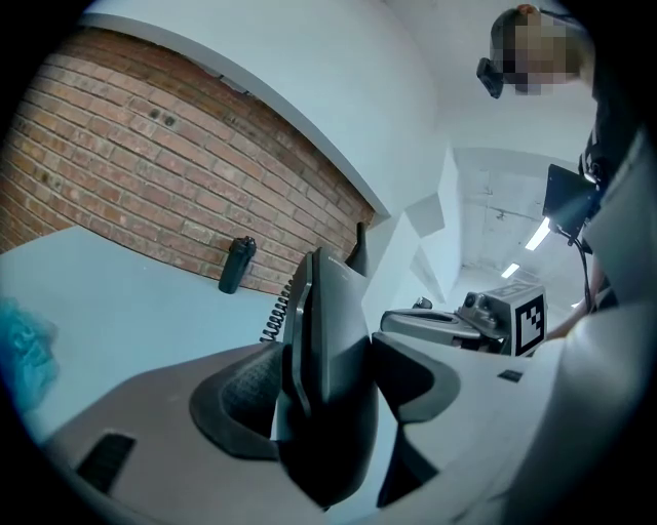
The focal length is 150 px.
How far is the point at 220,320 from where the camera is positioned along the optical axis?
342 mm

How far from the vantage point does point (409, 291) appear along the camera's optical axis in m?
1.88

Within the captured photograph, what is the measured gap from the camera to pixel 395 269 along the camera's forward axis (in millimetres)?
949

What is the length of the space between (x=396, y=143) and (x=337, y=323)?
0.99 m

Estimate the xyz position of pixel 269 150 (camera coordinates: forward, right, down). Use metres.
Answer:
(0.494, -0.218, -0.419)

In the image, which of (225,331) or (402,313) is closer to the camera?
(402,313)

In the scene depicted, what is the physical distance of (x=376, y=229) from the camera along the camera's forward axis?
91.1 centimetres

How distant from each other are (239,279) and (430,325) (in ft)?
1.83

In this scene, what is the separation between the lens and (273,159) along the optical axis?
0.52 m

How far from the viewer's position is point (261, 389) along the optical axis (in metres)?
0.07

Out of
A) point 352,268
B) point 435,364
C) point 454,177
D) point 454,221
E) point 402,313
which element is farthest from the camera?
point 454,221

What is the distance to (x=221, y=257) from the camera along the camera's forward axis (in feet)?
1.69

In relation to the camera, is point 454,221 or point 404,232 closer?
point 404,232

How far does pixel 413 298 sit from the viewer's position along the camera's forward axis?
6.897 feet

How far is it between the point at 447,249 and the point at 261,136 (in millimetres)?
2594

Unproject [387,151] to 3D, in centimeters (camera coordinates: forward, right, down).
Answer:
(67.1, 31.1, -56.5)

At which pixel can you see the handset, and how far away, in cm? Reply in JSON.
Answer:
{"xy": [330, 359], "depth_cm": 8.3}

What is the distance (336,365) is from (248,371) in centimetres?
4.9
